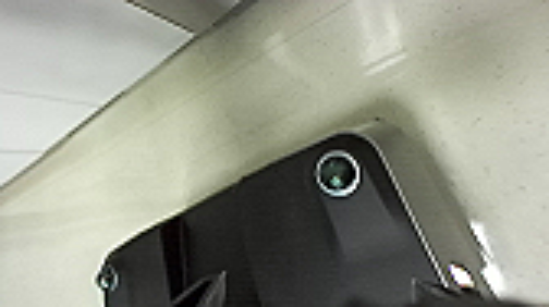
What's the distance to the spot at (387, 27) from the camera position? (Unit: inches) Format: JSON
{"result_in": 23.6}
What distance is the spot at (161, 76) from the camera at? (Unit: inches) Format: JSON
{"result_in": 38.1}
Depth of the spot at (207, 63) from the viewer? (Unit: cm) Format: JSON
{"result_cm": 85.8}
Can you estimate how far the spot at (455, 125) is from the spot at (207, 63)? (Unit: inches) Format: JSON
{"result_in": 25.6}
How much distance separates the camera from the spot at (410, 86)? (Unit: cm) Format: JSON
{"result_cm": 57.1}
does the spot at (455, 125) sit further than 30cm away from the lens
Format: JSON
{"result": true}
